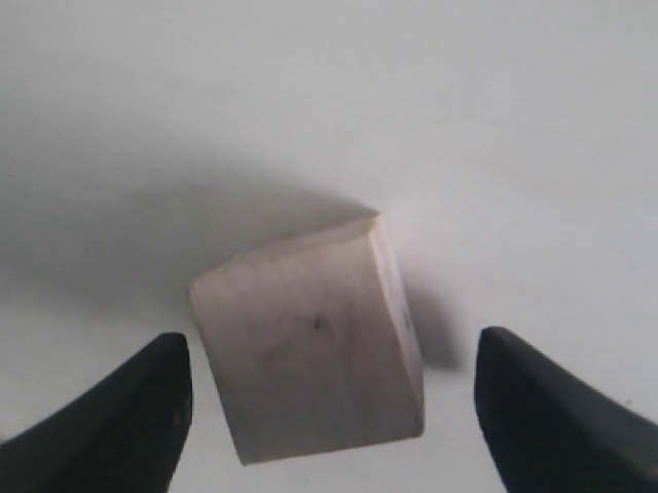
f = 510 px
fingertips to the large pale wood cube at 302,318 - 2.7 centimeters
